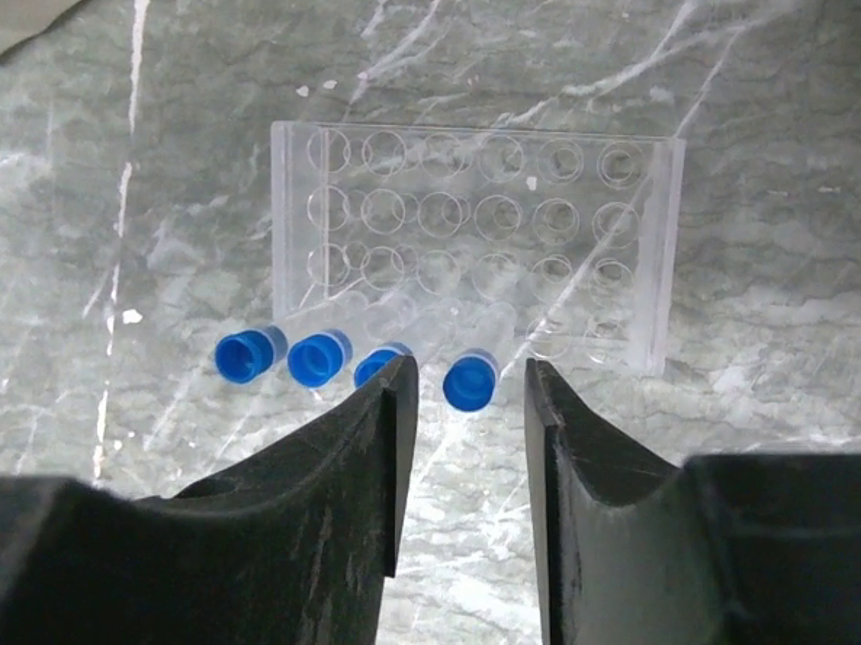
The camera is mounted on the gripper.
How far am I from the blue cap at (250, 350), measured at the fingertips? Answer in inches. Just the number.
2.3

